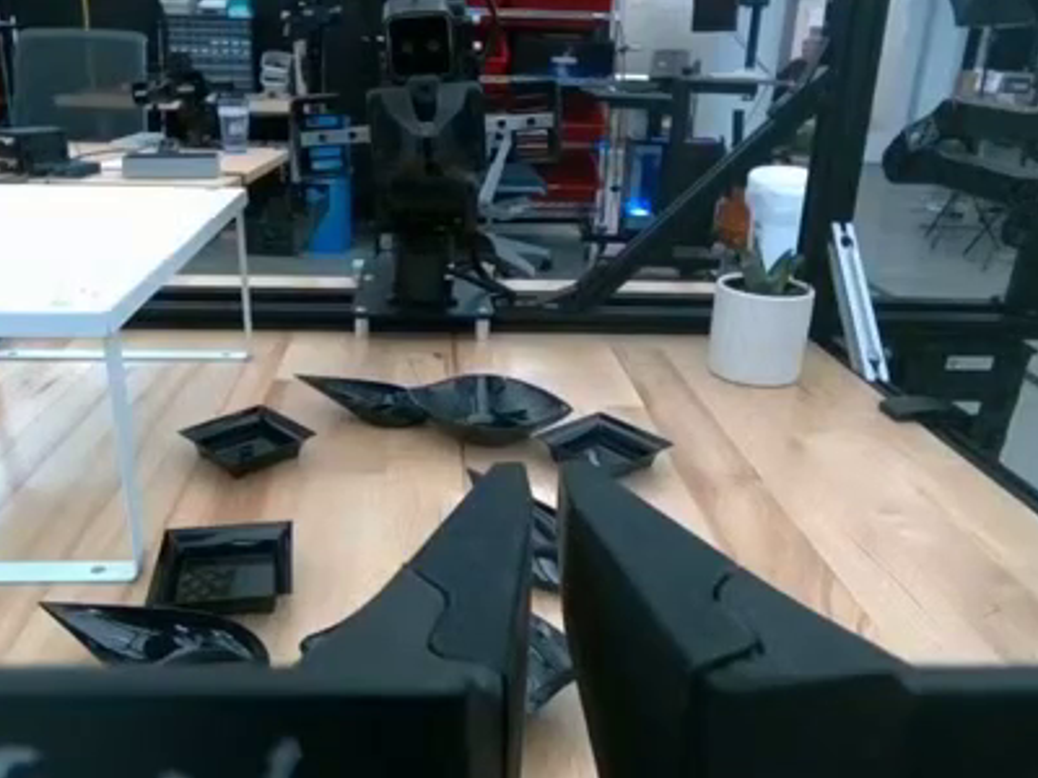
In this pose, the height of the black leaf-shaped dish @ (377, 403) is 1.6 cm.
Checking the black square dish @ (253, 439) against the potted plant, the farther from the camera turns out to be the potted plant.
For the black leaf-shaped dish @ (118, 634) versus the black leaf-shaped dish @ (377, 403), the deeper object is the black leaf-shaped dish @ (377, 403).
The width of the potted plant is 7.1 cm.
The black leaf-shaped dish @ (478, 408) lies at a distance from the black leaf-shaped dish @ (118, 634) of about 29.1 cm.
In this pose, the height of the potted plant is 8.3 cm.
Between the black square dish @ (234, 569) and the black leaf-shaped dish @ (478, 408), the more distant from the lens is the black leaf-shaped dish.
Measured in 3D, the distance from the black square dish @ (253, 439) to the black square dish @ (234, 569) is 15.6 cm.
